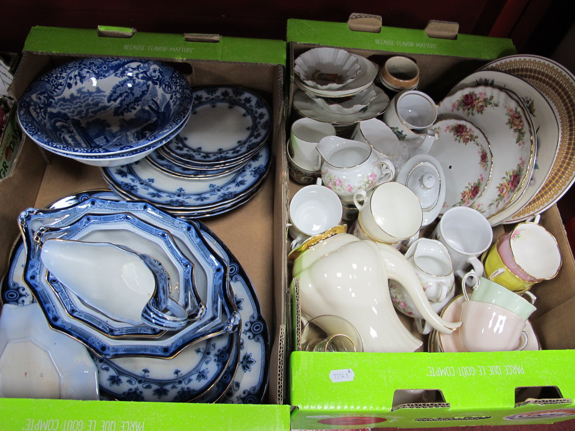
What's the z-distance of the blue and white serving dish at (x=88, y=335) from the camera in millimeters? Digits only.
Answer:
660
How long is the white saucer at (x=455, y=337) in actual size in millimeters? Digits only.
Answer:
150
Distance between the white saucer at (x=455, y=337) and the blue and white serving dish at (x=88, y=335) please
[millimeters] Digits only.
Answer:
503
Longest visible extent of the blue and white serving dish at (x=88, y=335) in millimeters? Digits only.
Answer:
304
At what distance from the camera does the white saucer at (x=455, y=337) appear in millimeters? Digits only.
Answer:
761
